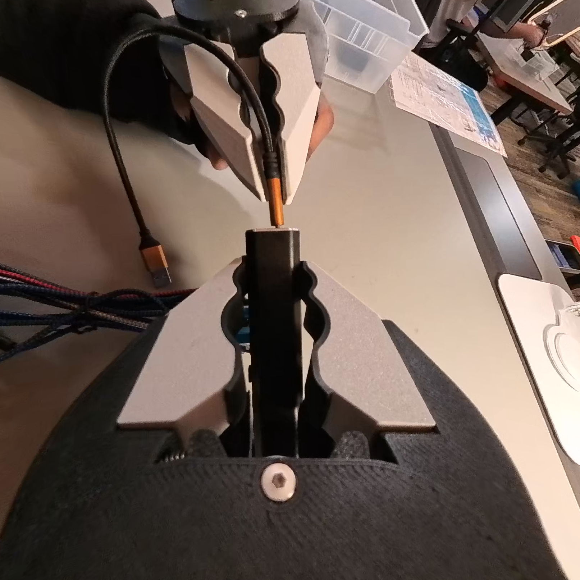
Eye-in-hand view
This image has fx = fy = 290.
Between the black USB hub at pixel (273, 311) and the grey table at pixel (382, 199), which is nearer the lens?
The black USB hub
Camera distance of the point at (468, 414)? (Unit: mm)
70 mm
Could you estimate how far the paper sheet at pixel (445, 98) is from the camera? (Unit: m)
0.599 m
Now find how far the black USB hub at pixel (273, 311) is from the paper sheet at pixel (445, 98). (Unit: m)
0.699 m
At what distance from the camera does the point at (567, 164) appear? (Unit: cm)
346.5 cm
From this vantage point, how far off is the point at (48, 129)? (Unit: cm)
23.0 cm
